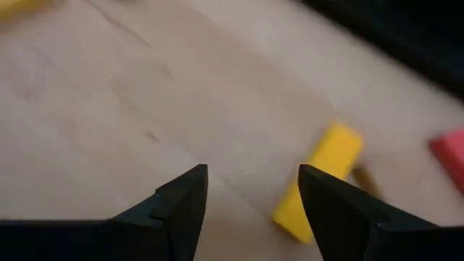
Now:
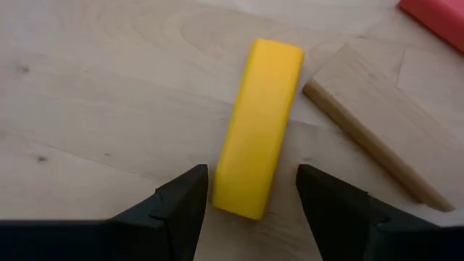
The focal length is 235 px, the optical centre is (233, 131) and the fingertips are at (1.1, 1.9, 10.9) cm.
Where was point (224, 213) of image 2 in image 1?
[276, 230]
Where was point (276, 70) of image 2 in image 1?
[346, 150]
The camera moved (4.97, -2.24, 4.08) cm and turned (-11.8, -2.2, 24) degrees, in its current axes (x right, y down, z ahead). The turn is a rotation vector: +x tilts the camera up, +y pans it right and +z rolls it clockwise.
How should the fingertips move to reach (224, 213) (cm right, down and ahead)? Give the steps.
Same point in image 1: (276, 230)
Lens distortion: small
With the camera's turn undone = (276, 230) rotated by (11.8, 2.2, -24) degrees = (308, 153)
Disparity in x = 308 - 224 = 84 px
Pixels from centre = 308 - 233 = 75 px
Depth = (focal length * move right - pixels from centre * move ahead) / disparity = (235 * 4.97 - 75 * 4.08) / 84 = (1167.95 - 306) / 84 = 861.95 / 84 = 10.3 cm
Right of the camera = (x - centre x) * depth / focal length = (224 - 233) * 10.3 / 235 = -0.4 cm
Down from the camera = (y - centre y) * depth / focal length = (213 - 131) * 10.3 / 235 = 3.6 cm
Offset = (right, down, depth) - fingertips = (-0.4, 3.6, 10.3) - (1.1, 1.9, 10.9) = (-1.5, 1.7, -0.6) cm
Is that point where the fingertips would close? maybe
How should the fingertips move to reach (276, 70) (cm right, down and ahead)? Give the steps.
Same point in image 1: (346, 150)
Lens distortion: small
With the camera's turn undone = (346, 150) rotated by (11.8, 2.2, -24) degrees = (348, 51)
Disparity in x = 348 - 276 = 72 px
Pixels from centre = 348 - 233 = 115 px
Depth = (focal length * move right - pixels from centre * move ahead) / disparity = (235 * 4.97 - 115 * 4.08) / 72 = (1167.95 - 469.2) / 72 = 698.75 / 72 = 9.7 cm
Right of the camera = (x - centre x) * depth / focal length = (276 - 233) * 9.7 / 235 = 1.8 cm
Down from the camera = (y - centre y) * depth / focal length = (70 - 131) * 9.7 / 235 = -2.5 cm
Offset = (right, down, depth) - fingertips = (1.8, -2.5, 9.7) - (1.1, 1.9, 10.9) = (0.7, -4.4, -1.2) cm
Is that point where the fingertips would close? no
